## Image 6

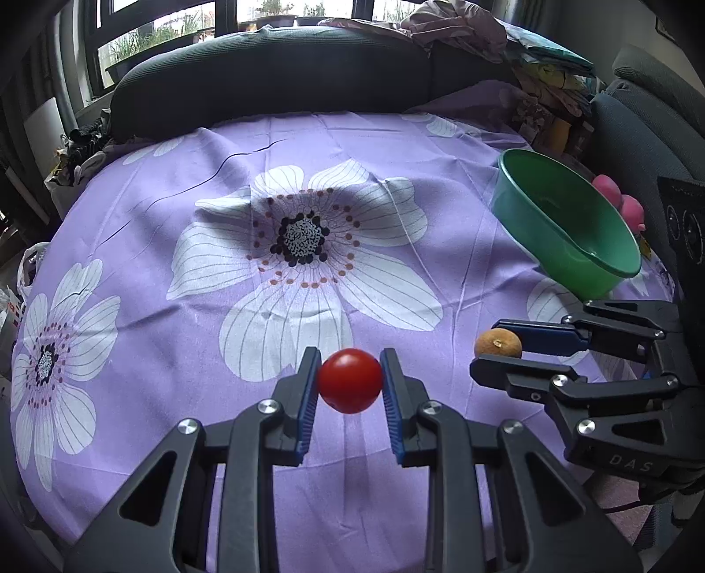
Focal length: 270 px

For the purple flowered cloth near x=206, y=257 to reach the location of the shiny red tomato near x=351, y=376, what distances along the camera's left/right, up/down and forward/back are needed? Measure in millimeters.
right: 114; down: 58; back: 89
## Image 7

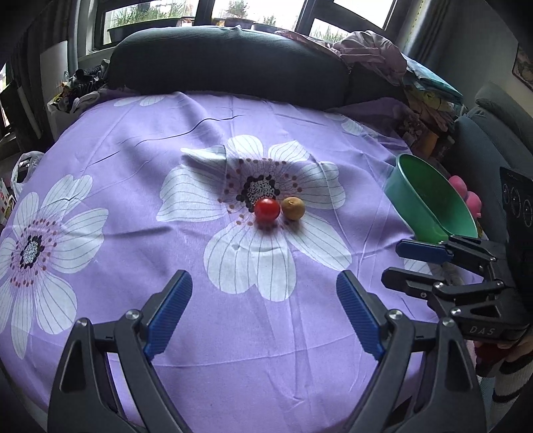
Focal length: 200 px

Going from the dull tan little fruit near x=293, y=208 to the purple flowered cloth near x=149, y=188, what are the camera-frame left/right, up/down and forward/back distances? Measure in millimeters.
left: 162; up: 22; back: 24
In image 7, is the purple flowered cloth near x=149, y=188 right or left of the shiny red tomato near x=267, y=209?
left
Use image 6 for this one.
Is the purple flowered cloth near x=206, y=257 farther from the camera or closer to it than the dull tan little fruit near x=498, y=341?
farther
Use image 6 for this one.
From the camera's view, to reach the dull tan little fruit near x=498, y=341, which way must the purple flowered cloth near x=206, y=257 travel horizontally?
right
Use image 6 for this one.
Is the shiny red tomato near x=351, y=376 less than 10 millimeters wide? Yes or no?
no
